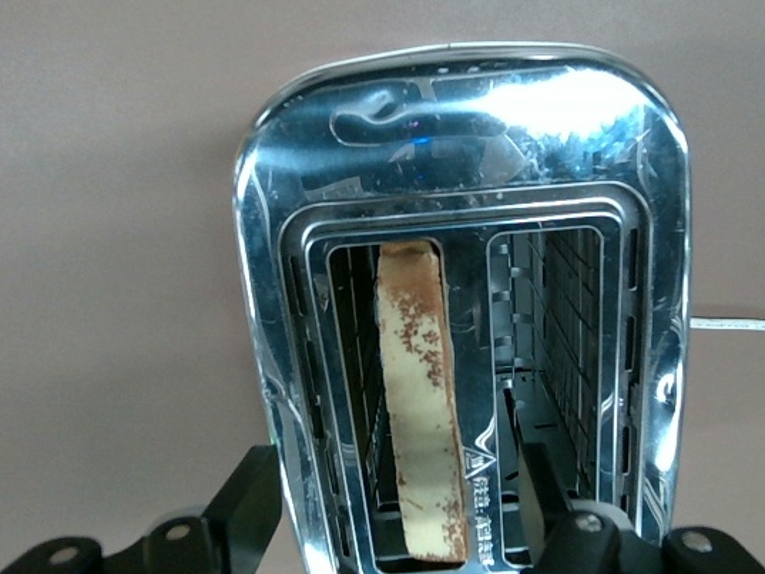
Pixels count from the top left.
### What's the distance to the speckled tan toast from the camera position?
161 mm

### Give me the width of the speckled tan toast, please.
21 mm

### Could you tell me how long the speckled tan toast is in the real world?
103 mm

